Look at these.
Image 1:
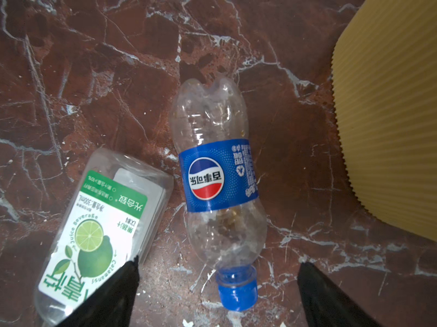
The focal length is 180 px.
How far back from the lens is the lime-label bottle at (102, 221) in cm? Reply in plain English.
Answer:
Depth: 14.0 cm.
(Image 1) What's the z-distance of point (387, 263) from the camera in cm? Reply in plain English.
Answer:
That's 17.2 cm.
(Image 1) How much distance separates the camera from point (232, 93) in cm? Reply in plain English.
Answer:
That's 13.0 cm.
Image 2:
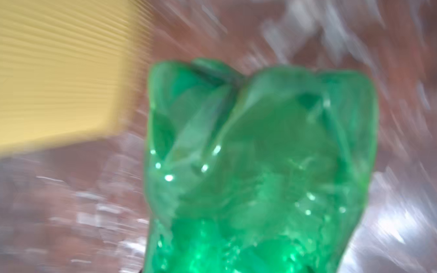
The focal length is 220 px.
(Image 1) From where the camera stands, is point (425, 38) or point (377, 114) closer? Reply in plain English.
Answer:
The nearer one is point (425, 38).
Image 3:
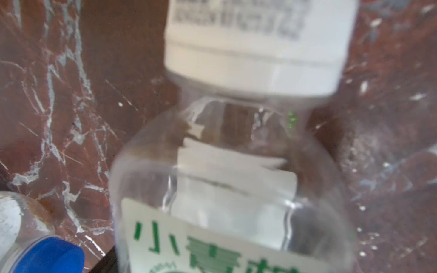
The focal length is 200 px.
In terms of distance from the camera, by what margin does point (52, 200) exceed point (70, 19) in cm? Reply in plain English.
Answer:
It's 5.3 cm deeper.
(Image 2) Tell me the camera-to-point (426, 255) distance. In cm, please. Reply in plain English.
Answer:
It's about 18.3 cm away.
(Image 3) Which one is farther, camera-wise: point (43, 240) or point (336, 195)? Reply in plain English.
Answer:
Point (43, 240) lies farther out.
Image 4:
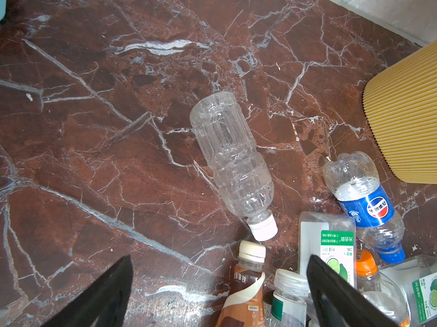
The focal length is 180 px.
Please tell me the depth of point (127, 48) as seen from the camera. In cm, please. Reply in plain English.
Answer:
About 23.5 cm from the camera.
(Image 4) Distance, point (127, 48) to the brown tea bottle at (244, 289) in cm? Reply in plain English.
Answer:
30.8 cm or so.
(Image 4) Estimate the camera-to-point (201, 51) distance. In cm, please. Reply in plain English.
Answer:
It's 26.1 cm away.
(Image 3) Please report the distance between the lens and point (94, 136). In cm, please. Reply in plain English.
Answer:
The depth is 10.2 cm.
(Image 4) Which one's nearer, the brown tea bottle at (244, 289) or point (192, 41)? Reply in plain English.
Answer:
Closer: the brown tea bottle at (244, 289)
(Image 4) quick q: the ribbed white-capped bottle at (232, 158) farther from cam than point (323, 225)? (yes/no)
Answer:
no
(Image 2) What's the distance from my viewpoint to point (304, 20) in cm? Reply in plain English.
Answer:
Close to 21.5 cm.
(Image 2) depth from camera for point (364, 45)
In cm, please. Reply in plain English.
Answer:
Somewhere near 19.5 cm.
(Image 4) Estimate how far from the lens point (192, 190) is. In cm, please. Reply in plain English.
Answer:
Approximately 23.8 cm.
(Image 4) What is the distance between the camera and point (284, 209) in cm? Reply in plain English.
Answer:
Around 26.9 cm.
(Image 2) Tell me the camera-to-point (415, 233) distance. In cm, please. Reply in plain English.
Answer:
Point (415, 233) sits about 18.5 cm away.
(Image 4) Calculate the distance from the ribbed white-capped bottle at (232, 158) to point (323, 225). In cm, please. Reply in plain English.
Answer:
About 14.9 cm apart.
